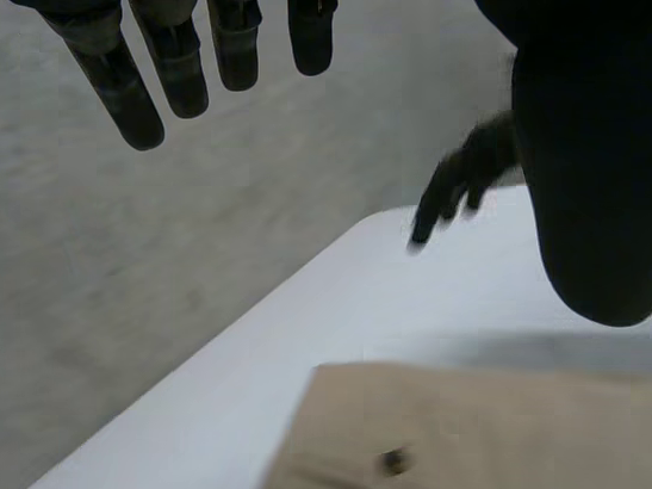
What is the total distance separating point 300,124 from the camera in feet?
2.908

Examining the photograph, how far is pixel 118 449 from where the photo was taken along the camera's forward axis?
537mm

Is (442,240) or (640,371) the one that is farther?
(442,240)

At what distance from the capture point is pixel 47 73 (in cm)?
59.4

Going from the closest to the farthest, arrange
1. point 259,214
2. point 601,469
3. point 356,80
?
point 601,469
point 259,214
point 356,80

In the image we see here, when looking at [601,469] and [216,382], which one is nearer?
[601,469]

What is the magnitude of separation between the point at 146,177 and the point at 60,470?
0.391 m

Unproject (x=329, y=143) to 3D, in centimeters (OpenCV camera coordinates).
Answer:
(0.7, -20.1, 93.6)

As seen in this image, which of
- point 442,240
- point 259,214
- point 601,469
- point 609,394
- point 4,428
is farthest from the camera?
point 259,214

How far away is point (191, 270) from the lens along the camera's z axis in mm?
710

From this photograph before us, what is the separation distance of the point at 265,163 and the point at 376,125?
1.081 feet

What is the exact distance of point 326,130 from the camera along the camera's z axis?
0.930 metres

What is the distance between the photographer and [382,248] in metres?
0.763

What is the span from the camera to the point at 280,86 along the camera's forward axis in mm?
859

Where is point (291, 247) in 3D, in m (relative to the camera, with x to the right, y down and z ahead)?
(-0.062, 0.005, 0.848)

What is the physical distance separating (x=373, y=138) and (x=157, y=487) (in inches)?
31.37

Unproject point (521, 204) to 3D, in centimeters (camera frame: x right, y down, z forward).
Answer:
(28.6, -5.8, 68.2)

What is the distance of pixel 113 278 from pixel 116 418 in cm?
18.6

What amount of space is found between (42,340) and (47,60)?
355 mm

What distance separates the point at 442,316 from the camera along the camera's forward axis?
1.624 ft

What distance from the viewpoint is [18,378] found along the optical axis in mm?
549

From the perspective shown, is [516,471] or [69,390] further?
[69,390]

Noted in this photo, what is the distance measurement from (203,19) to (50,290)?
479 mm
